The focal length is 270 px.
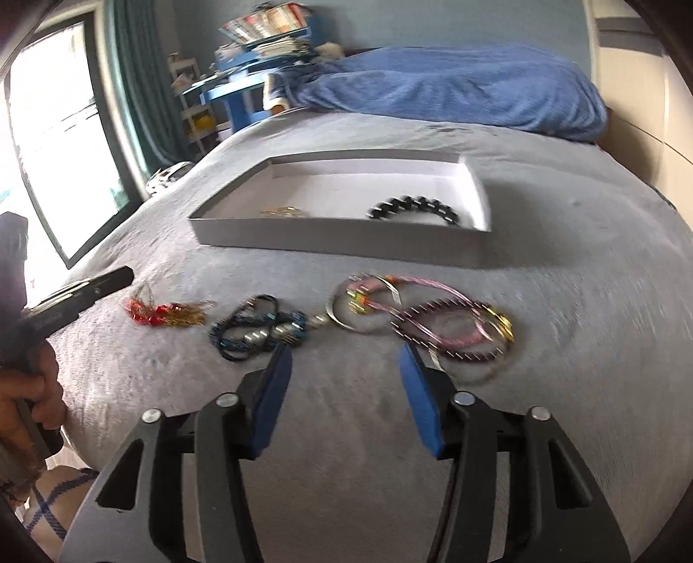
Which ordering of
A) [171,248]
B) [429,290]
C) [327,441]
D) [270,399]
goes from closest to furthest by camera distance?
[270,399] < [327,441] < [429,290] < [171,248]

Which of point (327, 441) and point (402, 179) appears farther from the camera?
point (402, 179)

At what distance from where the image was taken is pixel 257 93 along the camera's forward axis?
1614mm

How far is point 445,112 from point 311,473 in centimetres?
102.1

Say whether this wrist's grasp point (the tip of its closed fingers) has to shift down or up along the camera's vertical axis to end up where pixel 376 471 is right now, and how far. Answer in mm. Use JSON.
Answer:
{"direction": "down", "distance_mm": 52}

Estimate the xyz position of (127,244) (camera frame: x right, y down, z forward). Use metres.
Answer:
(-0.346, -0.064, 0.322)

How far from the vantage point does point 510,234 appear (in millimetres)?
221

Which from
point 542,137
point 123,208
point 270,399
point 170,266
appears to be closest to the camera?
point 270,399

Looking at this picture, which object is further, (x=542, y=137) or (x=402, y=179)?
(x=542, y=137)

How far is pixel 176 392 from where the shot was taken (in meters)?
0.142

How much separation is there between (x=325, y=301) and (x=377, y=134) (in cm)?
51.0

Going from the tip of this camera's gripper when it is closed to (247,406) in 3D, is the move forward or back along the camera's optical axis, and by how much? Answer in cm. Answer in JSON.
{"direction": "back", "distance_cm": 5.7}

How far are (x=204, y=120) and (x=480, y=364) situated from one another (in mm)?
2469

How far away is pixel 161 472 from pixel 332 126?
2.665ft

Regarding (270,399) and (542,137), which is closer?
(270,399)

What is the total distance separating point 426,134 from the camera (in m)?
0.521

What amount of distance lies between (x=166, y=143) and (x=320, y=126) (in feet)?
5.258

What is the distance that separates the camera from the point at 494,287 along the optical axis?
177 millimetres

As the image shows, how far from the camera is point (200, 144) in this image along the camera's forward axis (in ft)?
5.828

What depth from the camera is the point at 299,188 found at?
13.61 inches

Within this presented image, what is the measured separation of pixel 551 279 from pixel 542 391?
106 mm

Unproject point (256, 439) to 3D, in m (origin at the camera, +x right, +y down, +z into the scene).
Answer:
(-0.025, 0.044, 0.064)

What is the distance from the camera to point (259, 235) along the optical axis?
0.772 feet

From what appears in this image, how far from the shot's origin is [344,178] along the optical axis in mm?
350

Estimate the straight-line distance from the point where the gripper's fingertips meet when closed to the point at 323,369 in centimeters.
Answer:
2.7

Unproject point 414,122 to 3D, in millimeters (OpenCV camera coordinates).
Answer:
(210, -476, 664)

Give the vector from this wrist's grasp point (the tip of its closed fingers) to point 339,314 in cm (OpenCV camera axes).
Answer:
(-0.3, -1.6, 5.0)
